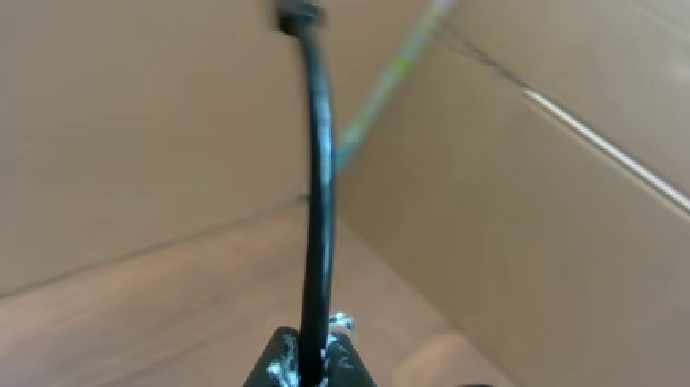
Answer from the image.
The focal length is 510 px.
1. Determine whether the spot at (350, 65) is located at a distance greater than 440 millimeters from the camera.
yes
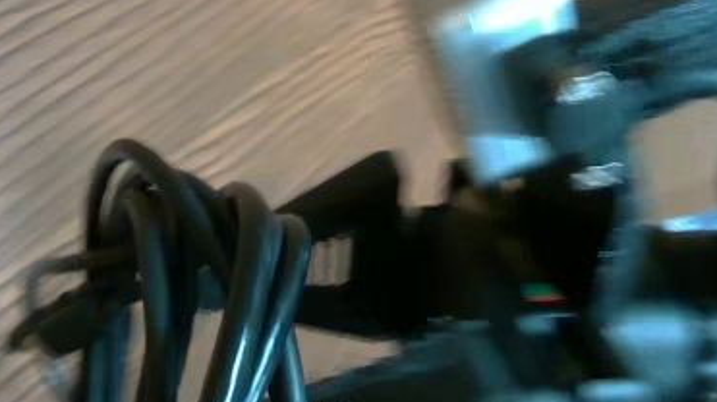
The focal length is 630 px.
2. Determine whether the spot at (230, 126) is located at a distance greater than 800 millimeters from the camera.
no
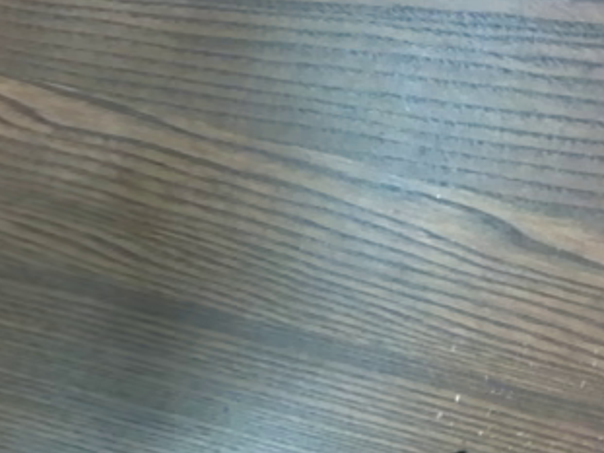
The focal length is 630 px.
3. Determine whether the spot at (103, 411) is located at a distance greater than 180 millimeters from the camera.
yes
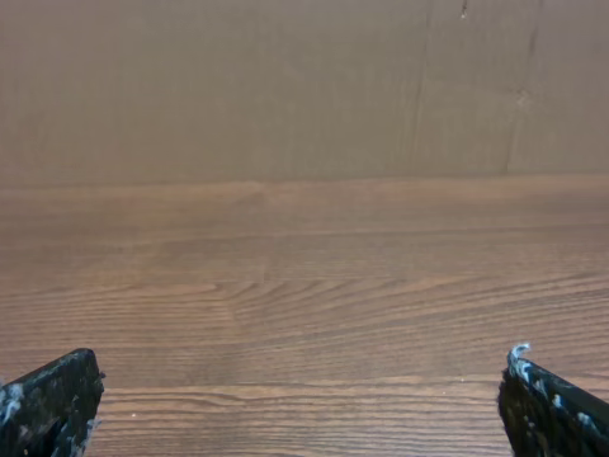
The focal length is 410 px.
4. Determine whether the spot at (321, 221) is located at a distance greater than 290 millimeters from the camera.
yes
